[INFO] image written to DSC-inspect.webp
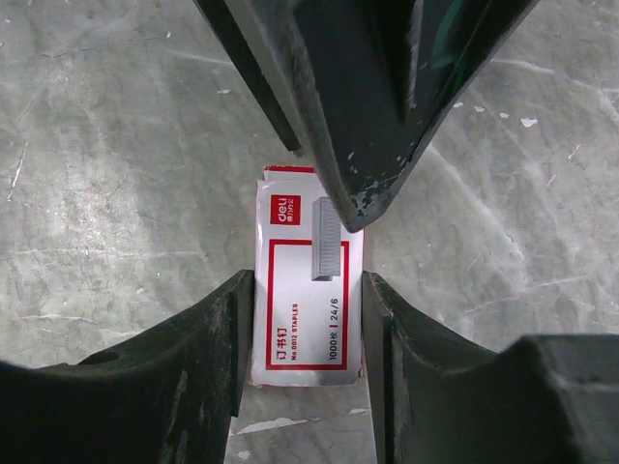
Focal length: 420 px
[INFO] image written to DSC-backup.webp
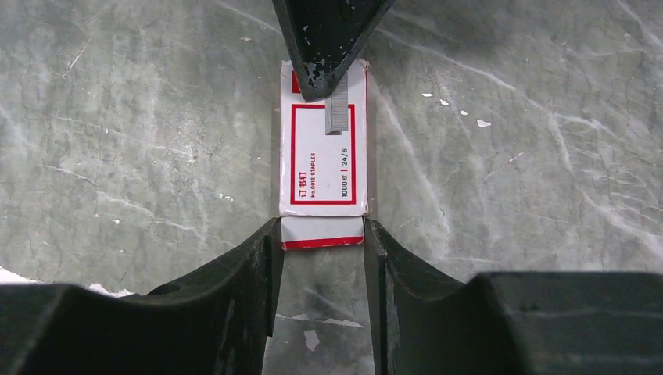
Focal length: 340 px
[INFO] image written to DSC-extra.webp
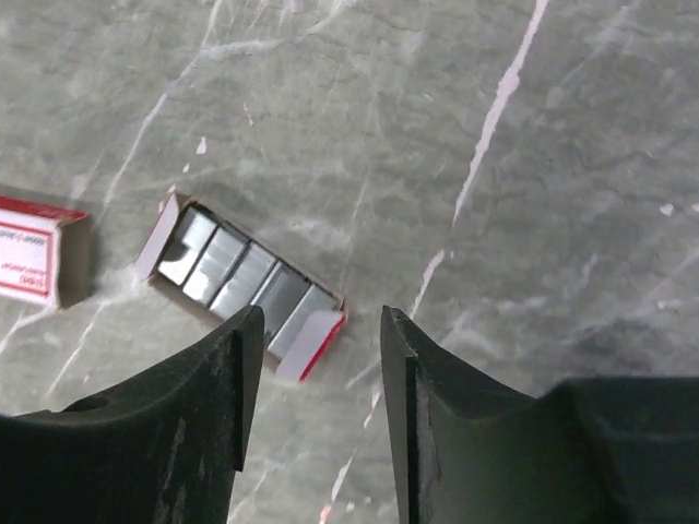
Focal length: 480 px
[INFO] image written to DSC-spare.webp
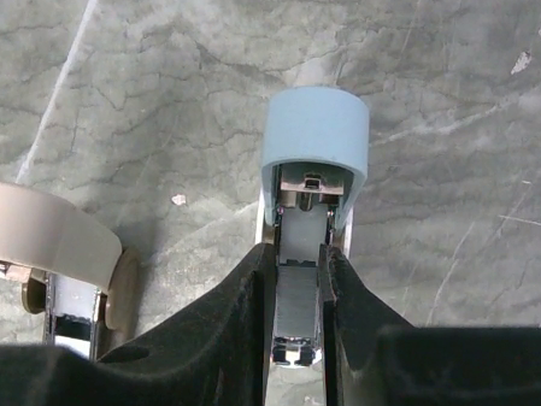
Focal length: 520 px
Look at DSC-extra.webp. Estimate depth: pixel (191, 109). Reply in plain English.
Somewhere near 0.181 m.
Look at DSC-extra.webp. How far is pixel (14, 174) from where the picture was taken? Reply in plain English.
0.195 m.
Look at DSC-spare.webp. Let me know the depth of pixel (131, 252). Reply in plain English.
It's about 0.171 m away.
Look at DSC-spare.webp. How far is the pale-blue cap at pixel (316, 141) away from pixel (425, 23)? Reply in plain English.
Roughly 0.081 m in a straight line.
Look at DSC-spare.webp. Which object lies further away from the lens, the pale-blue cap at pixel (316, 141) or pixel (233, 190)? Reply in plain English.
It would be pixel (233, 190).
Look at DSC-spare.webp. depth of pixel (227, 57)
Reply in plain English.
Maybe 0.164 m.
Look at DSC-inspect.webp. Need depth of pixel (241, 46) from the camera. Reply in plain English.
About 0.118 m.
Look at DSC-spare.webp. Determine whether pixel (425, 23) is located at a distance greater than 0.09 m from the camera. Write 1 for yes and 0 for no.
1
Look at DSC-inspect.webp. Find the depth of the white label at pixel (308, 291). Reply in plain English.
The white label at pixel (308, 291) sits about 0.141 m away.
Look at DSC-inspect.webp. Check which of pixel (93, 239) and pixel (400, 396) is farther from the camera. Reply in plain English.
Looks like pixel (93, 239).
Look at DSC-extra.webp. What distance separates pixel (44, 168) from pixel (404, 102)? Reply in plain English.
0.150 m or so.
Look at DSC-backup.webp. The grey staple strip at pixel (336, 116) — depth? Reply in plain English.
0.144 m from the camera.
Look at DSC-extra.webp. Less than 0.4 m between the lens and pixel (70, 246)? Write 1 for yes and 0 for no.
1
